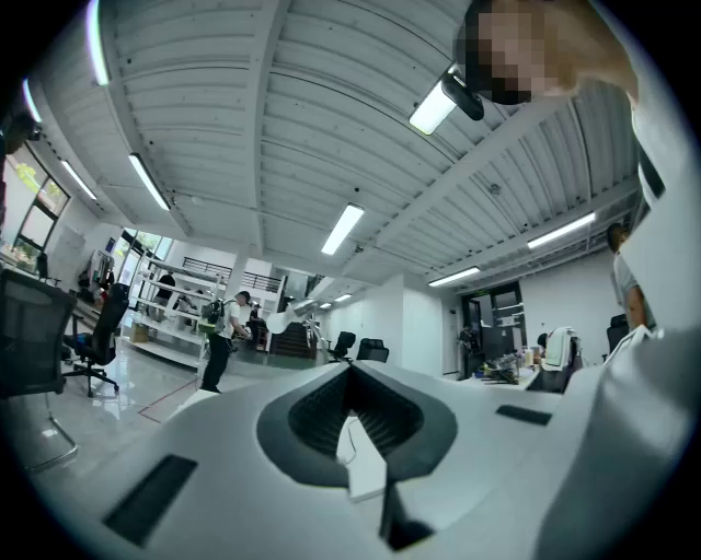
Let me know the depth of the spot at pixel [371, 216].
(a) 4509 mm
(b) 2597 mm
b
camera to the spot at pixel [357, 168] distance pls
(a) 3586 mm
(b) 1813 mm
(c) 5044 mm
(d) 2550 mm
b
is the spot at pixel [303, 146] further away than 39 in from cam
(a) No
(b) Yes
b
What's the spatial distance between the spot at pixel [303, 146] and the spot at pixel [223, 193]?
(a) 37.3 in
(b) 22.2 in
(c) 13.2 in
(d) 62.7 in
d
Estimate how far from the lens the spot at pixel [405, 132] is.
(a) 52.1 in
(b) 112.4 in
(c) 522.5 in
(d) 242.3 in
a
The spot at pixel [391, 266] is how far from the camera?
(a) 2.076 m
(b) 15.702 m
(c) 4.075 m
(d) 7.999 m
c
